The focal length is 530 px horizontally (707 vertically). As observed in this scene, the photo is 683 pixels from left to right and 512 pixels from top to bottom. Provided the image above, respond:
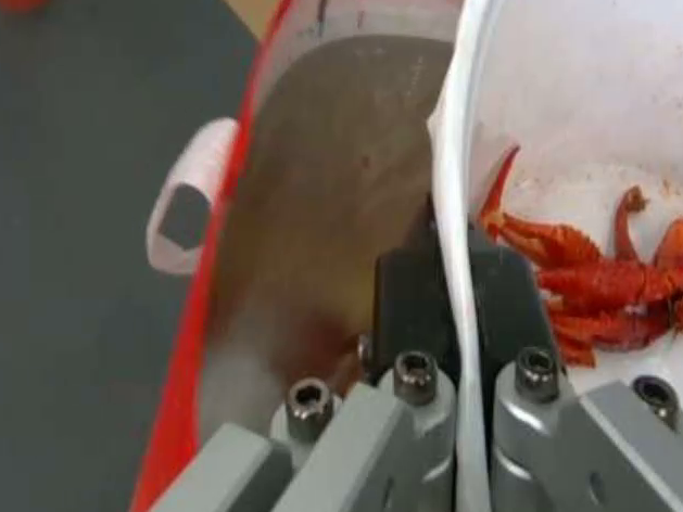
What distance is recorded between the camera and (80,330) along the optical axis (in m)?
0.38

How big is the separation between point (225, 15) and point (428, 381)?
0.51 m

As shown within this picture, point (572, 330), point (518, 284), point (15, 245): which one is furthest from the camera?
point (15, 245)

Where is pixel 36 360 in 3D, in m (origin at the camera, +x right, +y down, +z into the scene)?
(-0.197, 0.051, 0.365)

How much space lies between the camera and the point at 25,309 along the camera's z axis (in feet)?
1.23

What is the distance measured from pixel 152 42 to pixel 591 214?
1.396 ft

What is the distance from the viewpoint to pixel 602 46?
0.573ft

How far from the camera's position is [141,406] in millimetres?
376

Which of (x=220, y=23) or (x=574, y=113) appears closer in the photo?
(x=574, y=113)

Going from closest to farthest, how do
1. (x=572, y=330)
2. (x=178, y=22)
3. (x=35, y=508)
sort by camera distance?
(x=572, y=330) → (x=35, y=508) → (x=178, y=22)

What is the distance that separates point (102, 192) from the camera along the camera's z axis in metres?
0.43

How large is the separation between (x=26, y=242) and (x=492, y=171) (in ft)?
1.13

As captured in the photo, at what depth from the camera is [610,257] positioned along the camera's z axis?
197 millimetres

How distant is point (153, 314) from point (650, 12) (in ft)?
1.15

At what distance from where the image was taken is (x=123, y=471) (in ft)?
1.17

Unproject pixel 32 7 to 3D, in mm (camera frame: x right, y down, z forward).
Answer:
(-260, -159, 469)

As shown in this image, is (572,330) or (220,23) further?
(220,23)

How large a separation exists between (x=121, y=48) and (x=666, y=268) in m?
0.46

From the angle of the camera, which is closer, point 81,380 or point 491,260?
point 491,260

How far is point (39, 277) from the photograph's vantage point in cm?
38.6

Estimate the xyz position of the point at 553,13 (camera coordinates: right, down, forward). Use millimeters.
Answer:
(68, -58, 161)

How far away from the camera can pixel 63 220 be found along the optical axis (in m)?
0.41

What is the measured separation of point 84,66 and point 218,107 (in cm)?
11.0
